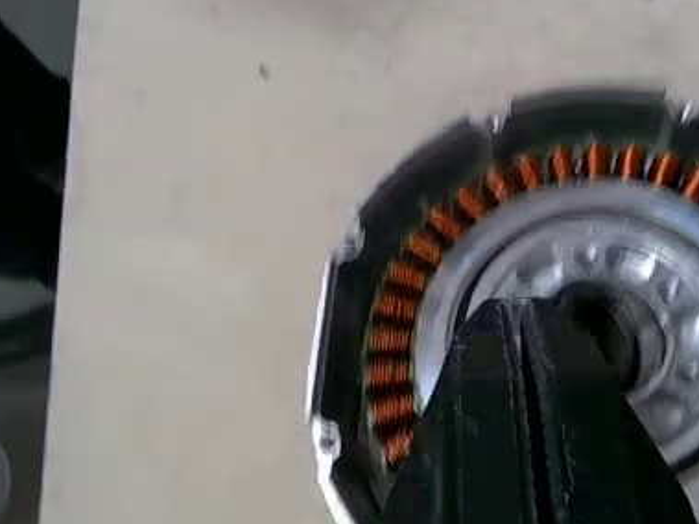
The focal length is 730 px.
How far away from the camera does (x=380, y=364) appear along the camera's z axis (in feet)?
0.384

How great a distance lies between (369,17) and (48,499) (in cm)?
12.6

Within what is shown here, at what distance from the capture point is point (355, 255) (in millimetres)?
122

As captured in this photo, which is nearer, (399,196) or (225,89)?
(399,196)

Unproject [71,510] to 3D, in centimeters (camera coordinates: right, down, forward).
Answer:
(-5.1, 4.5, 14.3)

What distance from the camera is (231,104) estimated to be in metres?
0.179

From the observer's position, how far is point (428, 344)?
11.5 cm

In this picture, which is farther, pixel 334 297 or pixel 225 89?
pixel 225 89

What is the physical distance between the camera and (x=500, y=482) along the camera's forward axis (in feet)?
0.216

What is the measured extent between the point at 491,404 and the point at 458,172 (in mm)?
62

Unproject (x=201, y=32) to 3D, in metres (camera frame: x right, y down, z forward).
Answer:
(-0.038, -0.060, 0.193)

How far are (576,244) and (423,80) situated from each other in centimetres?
6.8

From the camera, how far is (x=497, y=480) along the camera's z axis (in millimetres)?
66

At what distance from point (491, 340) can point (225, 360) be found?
0.076 metres

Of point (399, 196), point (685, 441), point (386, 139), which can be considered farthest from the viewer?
point (386, 139)

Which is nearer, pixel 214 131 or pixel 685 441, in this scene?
pixel 685 441

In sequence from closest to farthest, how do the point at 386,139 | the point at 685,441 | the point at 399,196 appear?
the point at 685,441, the point at 399,196, the point at 386,139

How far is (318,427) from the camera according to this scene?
110mm

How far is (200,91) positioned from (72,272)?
5.2 centimetres

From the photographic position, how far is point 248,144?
0.172 m

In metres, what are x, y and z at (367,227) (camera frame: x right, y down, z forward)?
(0.003, -0.006, 0.123)

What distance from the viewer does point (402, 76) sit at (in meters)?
0.169

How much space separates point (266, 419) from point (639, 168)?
8.1 centimetres
